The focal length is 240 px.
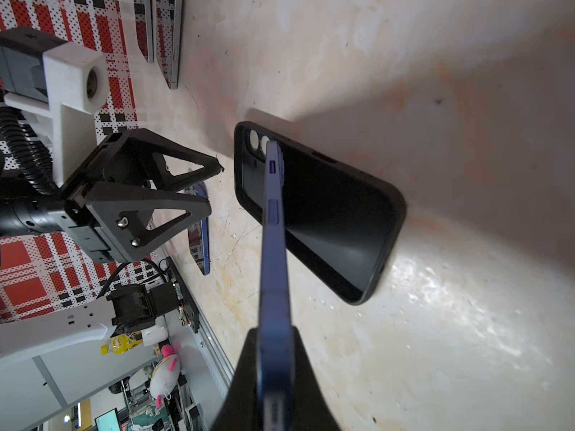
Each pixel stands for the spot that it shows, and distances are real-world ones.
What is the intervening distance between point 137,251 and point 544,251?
23.4 centimetres

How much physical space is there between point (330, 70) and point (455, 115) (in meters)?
0.066

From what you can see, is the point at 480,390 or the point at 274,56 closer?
the point at 480,390

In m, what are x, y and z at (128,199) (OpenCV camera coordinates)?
(-0.114, -0.011, 0.165)

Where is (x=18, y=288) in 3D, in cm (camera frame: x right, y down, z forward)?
(-74.1, 18.8, 61.9)

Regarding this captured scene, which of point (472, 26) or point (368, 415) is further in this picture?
point (368, 415)

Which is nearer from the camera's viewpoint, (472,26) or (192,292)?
(472,26)

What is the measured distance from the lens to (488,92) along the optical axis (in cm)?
8.7

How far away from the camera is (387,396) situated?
15.6 centimetres

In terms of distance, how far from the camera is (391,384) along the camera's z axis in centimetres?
15.2

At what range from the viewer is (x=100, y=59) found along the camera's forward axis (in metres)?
0.148

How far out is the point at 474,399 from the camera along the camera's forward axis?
0.116 metres

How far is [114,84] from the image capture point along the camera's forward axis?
0.568 m

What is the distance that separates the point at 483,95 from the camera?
3.46 inches

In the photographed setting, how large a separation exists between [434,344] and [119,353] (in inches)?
43.97

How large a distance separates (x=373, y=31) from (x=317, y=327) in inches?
7.25

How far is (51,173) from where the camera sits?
6.61 inches

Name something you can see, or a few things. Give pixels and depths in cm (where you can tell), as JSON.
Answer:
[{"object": "case", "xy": [334, 208], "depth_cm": 14.8}, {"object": "blue phone", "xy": [274, 242]}]
